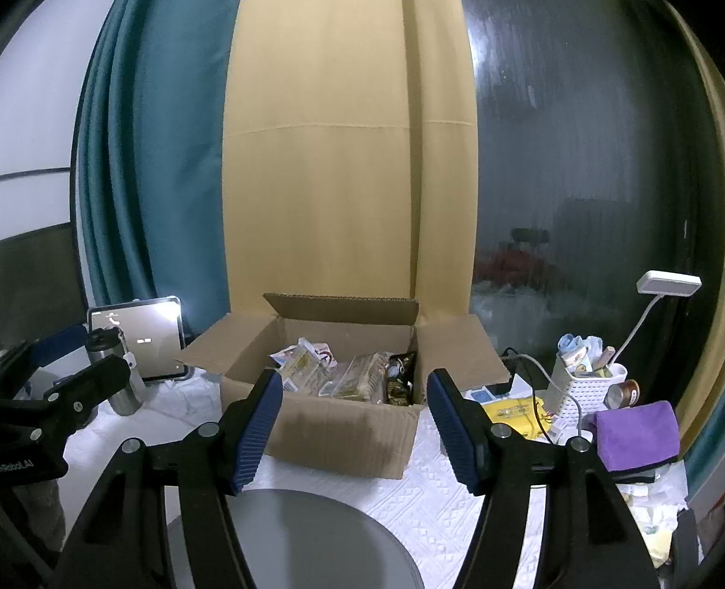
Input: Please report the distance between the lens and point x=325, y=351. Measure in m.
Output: 0.510 m or so.
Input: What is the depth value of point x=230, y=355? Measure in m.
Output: It's about 0.408 m away.
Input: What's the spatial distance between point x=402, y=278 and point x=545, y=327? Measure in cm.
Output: I get 49.1 cm.
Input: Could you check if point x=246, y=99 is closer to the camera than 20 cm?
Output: no
